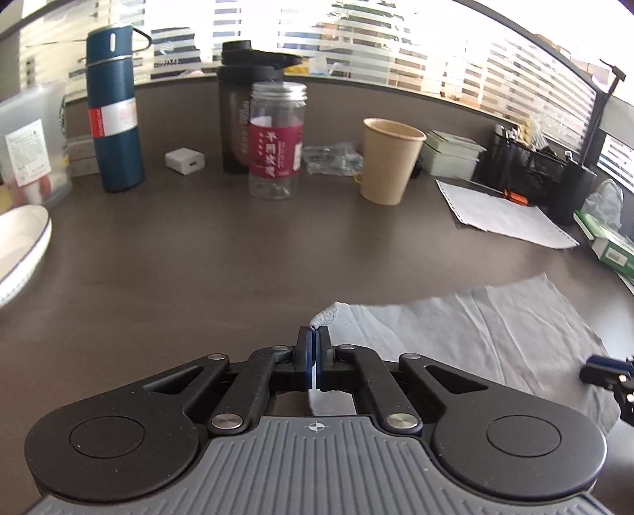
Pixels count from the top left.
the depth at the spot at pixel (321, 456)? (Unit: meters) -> 0.049 meters
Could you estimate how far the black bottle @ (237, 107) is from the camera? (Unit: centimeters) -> 32.7 centimeters
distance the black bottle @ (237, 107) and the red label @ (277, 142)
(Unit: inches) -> 3.7 inches
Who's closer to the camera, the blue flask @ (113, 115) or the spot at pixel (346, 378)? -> the spot at pixel (346, 378)
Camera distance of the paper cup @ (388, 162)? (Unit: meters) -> 0.322 meters
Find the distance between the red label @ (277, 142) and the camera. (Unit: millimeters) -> 295 millimeters
